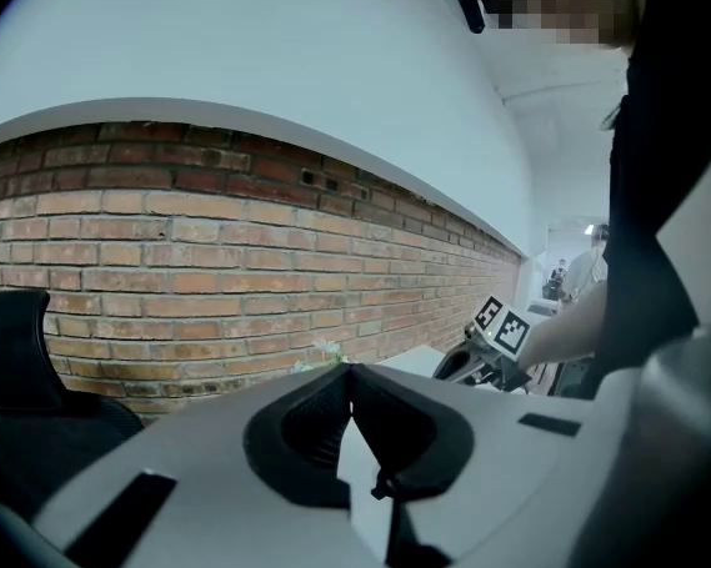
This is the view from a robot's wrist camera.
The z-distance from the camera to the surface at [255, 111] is 24.0 centimetres.
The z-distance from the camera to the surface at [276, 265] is 46.3 centimetres.
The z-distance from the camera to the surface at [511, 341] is 23.4 centimetres.
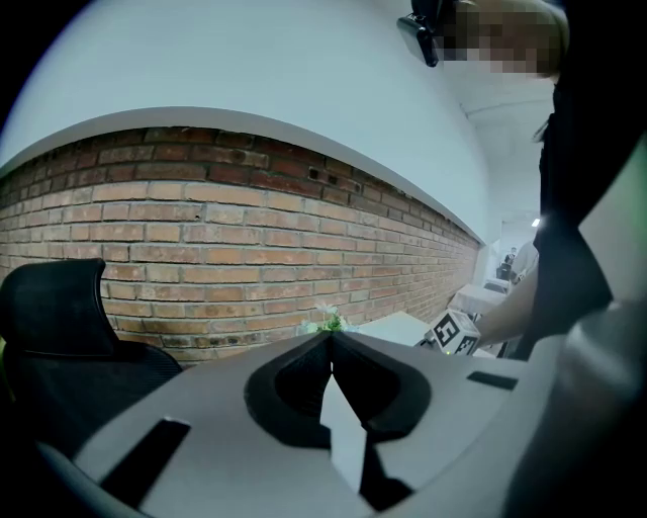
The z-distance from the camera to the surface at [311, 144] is 38.2 centimetres.
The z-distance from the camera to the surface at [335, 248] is 58.5 centimetres.
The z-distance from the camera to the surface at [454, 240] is 121.6 centimetres.
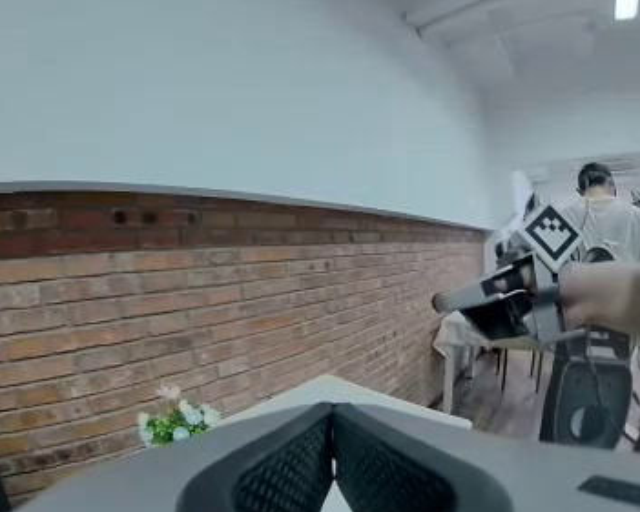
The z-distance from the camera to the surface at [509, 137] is 260.6 centimetres.
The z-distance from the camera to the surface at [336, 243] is 116.1 centimetres.
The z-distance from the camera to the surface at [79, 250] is 54.8 centimetres.
